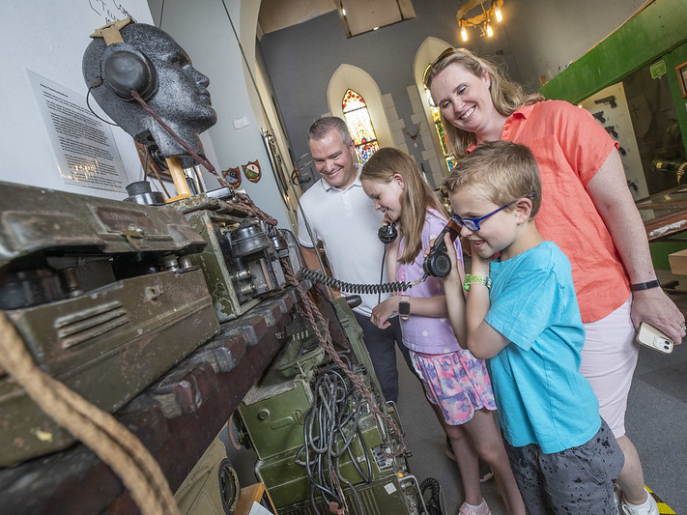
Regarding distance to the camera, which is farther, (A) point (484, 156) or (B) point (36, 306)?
(A) point (484, 156)

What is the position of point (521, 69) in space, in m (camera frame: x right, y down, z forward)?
(4.18, -4.43, 8.86)

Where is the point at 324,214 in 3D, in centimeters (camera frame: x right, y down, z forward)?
(-11, -25, 219)

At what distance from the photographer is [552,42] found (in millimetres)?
6923

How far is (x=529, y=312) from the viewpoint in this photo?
1.03 m

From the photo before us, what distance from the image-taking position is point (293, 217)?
4.89 meters

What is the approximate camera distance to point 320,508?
4.47 ft

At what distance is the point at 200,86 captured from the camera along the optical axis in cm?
119

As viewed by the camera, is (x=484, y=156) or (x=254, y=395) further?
(x=254, y=395)

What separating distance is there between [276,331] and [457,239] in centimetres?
76

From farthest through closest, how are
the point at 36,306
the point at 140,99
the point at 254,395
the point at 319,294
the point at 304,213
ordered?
the point at 304,213
the point at 319,294
the point at 254,395
the point at 140,99
the point at 36,306

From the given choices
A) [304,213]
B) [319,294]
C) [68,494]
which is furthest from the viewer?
[304,213]

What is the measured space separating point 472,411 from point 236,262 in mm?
1115

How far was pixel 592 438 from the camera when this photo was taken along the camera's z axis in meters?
1.09

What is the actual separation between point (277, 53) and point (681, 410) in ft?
34.4

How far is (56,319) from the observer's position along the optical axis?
15.3 inches

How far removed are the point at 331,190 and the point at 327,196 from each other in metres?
0.04

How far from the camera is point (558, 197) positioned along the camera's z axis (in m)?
1.22

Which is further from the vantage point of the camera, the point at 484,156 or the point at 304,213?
the point at 304,213

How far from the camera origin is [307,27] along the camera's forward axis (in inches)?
386

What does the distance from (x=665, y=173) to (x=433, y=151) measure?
587 cm

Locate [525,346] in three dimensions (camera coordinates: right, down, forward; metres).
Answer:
(0.49, 0.24, 1.02)

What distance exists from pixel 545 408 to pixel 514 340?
25 cm
